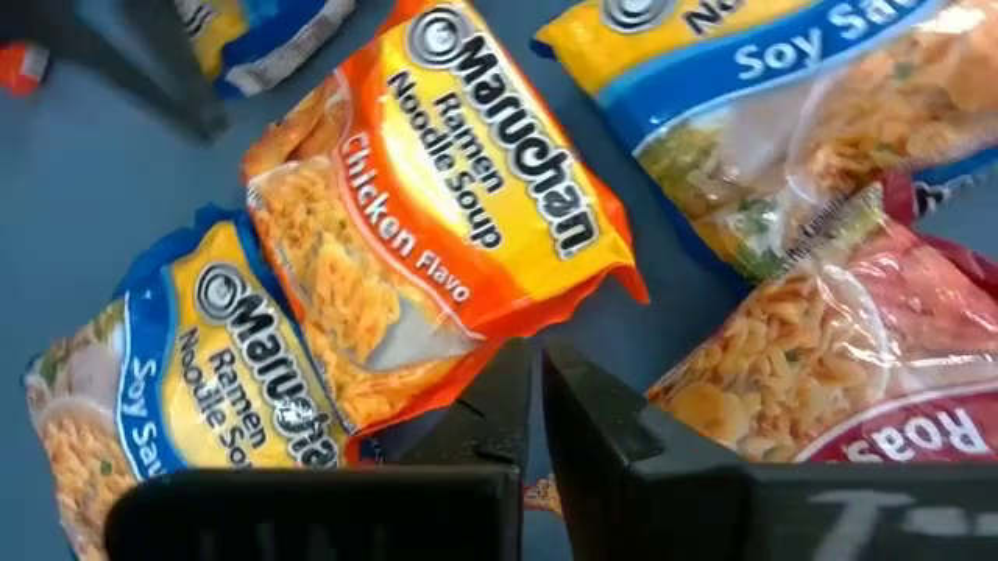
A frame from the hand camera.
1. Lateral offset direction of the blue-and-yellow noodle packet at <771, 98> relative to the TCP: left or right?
right
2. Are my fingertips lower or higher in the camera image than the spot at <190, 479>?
higher
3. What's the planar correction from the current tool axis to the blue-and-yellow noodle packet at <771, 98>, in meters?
0.062 meters to the right; 0.053 meters up
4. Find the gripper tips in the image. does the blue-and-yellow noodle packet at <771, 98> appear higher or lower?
higher
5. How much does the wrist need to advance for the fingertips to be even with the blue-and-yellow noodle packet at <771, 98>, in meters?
0.045 meters
